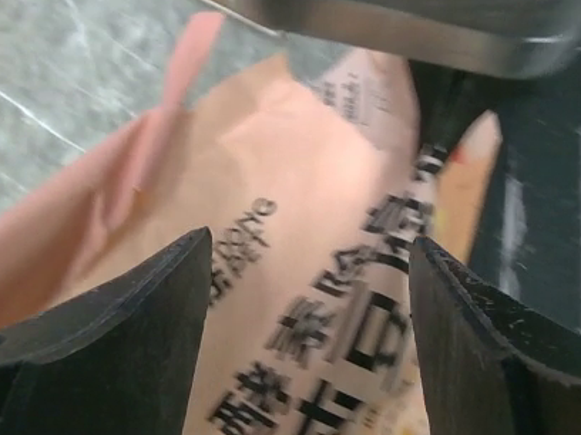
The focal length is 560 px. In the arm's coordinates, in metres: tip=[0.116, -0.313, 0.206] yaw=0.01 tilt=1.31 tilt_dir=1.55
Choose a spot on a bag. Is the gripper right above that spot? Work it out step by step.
Bag: pixel (311, 188)
Spot straight below the gripper: (310, 247)
Gap right in the image ≈ 0.002 m
Gap up in the image ≈ 0.043 m
Image right, in the arm's axes = (cos(yaw), sin(yaw)) = (cos(0.01), sin(0.01)) = (1.000, 0.010)
Image up, in the arm's axes = (-sin(yaw), cos(yaw)) = (-0.010, 1.000)
Move = gap right · image right + gap up · image up = 0.002 · (1.000, 0.010) + 0.043 · (-0.010, 1.000) = (0.002, 0.043) m
Target = tip + move = (0.116, -0.313) + (0.002, 0.043) = (0.118, -0.270) m
Distance to move = √(0.002² + 0.043²) = 0.043 m
Lined up (within 0.02 m)? 0.043 ≥ 0.02, so no
